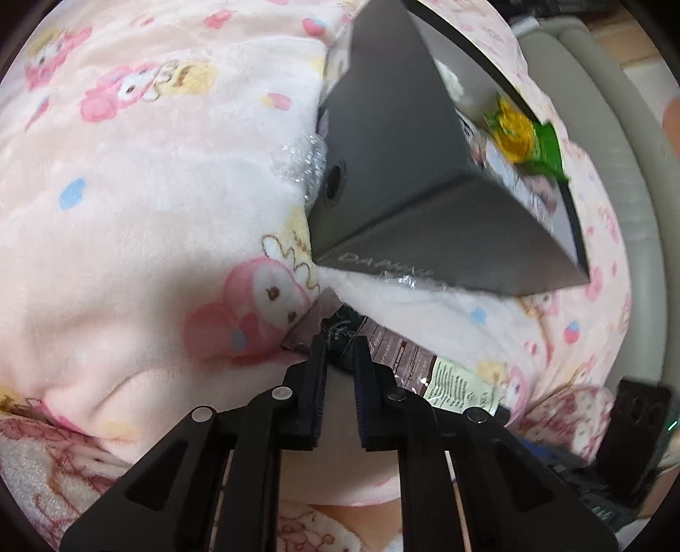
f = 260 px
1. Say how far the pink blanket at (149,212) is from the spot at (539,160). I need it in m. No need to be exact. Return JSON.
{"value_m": 0.37}
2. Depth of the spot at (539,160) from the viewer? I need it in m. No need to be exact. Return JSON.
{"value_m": 0.23}
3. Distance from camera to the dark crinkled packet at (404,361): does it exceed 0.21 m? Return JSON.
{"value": false}
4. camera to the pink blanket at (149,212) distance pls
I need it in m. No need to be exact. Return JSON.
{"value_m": 0.08}
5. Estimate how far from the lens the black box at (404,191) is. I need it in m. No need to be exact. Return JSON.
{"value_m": 0.08}
